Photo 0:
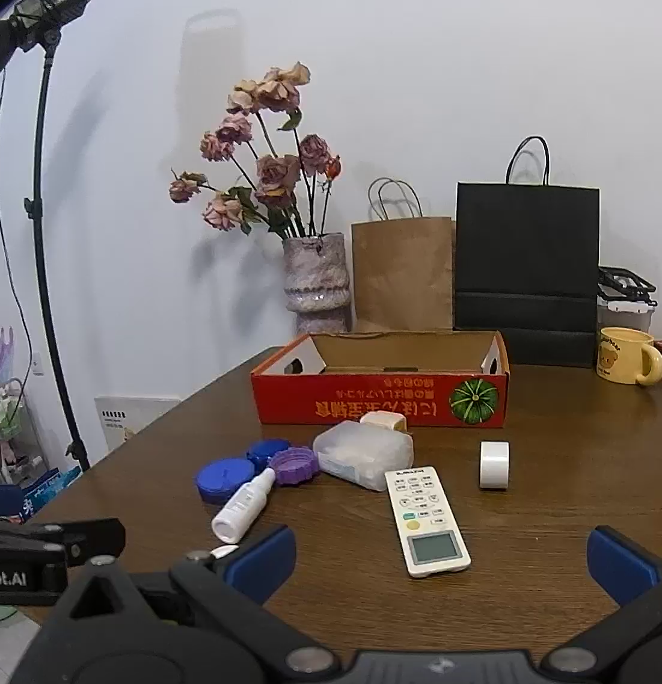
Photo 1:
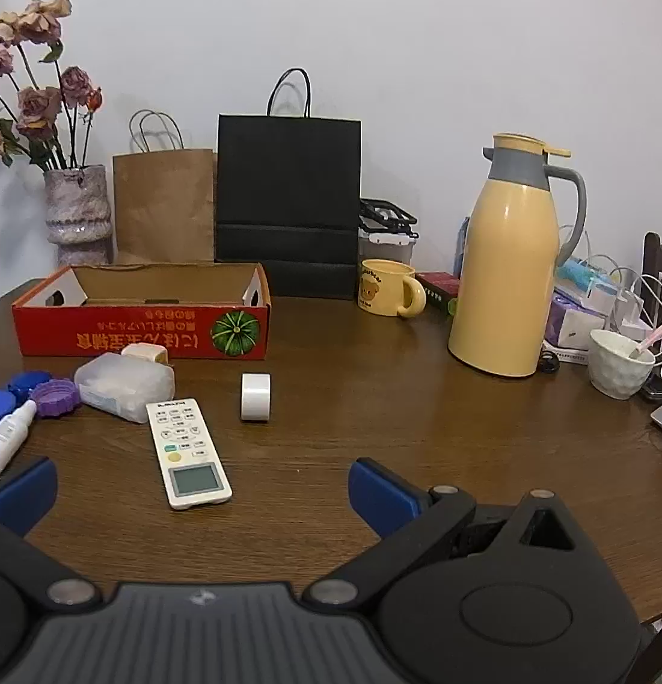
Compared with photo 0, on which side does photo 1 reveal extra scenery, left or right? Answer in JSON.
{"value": "right"}
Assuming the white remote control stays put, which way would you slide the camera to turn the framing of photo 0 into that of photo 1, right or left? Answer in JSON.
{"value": "right"}
